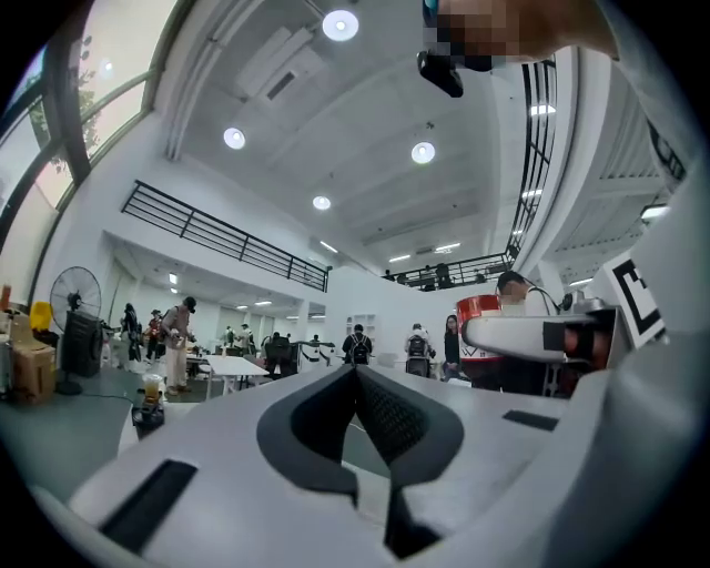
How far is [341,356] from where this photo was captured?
4640 mm

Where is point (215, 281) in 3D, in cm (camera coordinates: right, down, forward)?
(-376.1, -8.0, 383.1)

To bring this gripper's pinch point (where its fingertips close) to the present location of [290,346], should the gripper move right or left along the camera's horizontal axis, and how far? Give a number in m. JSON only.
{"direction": "left", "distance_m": 1.182}

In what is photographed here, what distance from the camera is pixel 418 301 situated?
4.226 m

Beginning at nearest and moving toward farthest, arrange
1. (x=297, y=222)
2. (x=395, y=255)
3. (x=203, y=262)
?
(x=203, y=262)
(x=297, y=222)
(x=395, y=255)

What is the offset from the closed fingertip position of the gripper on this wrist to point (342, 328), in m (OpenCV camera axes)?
(-0.367, 1.325, 4.939)

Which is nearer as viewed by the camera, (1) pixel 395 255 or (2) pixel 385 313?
(2) pixel 385 313

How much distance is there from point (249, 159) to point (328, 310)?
559.2 centimetres

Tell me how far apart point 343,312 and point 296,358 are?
1986 millimetres

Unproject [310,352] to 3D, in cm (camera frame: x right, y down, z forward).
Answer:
(-117.2, 182.5, 424.0)

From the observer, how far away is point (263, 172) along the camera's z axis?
442.6cm

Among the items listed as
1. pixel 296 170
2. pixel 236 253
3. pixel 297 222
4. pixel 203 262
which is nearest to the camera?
pixel 203 262

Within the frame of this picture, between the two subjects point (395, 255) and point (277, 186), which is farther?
point (395, 255)

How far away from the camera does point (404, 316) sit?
4247mm

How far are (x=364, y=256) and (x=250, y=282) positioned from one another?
19.238 ft

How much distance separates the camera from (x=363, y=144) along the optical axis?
3.946 metres

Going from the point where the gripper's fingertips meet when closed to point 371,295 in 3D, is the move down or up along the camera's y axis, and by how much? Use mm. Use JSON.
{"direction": "down", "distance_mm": 285}

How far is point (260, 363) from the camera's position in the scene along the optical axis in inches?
110.61

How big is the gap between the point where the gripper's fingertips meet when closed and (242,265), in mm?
4685

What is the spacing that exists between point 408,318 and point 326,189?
5048 millimetres

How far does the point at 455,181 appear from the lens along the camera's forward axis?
466.6cm

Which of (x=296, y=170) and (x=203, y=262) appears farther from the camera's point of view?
(x=296, y=170)

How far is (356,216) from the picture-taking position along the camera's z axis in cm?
678.2

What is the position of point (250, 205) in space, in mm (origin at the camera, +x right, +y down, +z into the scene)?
(-3053, -2313, 4234)

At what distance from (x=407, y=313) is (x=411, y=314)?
3.60 inches

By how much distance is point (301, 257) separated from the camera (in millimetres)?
5627

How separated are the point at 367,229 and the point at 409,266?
4.178 metres
